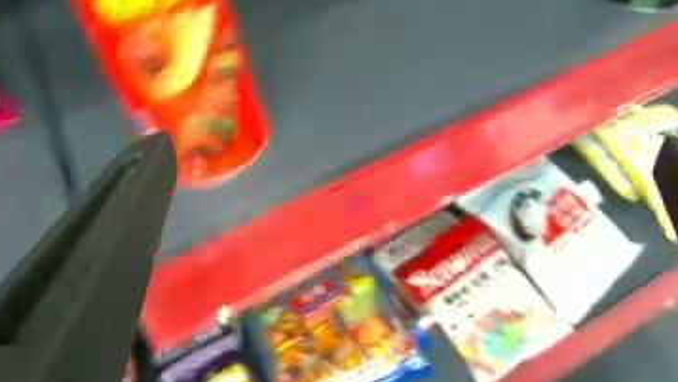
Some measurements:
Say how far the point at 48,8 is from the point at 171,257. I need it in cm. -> 29.6
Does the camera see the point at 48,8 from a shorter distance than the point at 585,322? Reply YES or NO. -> YES
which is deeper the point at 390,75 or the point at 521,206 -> point at 521,206
